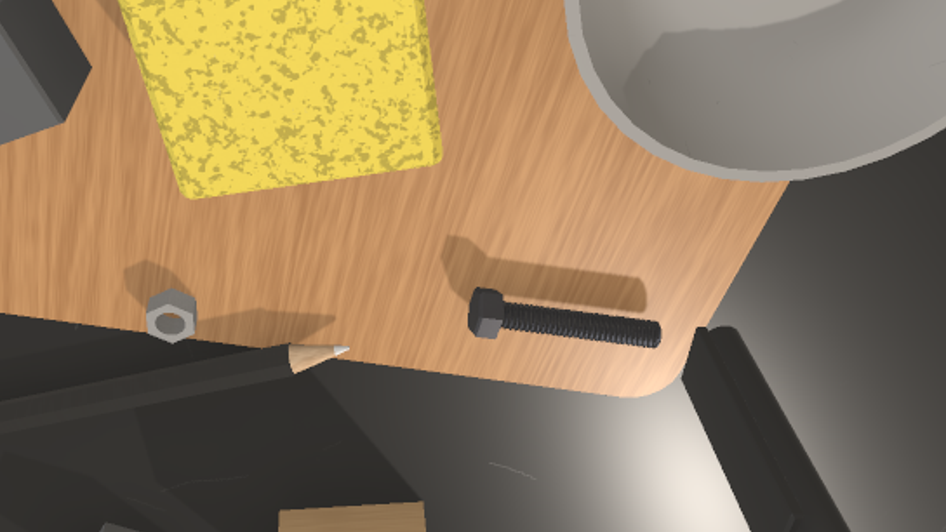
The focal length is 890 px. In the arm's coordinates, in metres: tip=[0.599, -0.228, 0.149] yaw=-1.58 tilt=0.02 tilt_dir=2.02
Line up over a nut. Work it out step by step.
Nut: at (167, 324)
Where the gripper would land: (327, 108)
Gap right in the image ≈ -0.045 m
Gap up in the image ≈ -0.085 m
Image right, in the arm's axes = (cos(yaw), sin(yaw)) = (cos(-1.58), sin(-1.58)) = (-0.009, -1.000)
Image up, in the arm's axes = (-sin(yaw), cos(yaw)) = (1.000, -0.009)
Move = gap right × image right + gap up × image up = -0.045 × (-0.009, -1.000) + (-0.085) × (1.000, -0.009) = (-0.085, 0.046) m
New position = tip + move = (0.599, -0.228) + (-0.085, 0.046) = (0.514, -0.182) m
Length of the move = √((-0.085)² + 0.046²) = 0.097 m
Lined up already (within 0.02 m)? 0.097 ≥ 0.02, so no
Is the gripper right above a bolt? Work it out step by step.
Bolt: at (555, 320)
Where the gripper would land: (327, 108)
Gap right in the image ≈ 0.063 m
Gap up in the image ≈ -0.079 m
Image right, in the arm's axes = (cos(yaw), sin(yaw)) = (cos(-1.58), sin(-1.58)) = (-0.009, -1.000)
Image up, in the arm's axes = (-sin(yaw), cos(yaw)) = (1.000, -0.009)
Move = gap right × image right + gap up × image up = 0.063 × (-0.009, -1.000) + (-0.079) × (1.000, -0.009) = (-0.080, -0.062) m
New position = tip + move = (0.599, -0.228) + (-0.080, -0.062) = (0.519, -0.290) m
Length of the move = √((-0.080)² + (-0.062)²) = 0.101 m
Lined up (within 0.02 m)? 0.101 ≥ 0.02, so no
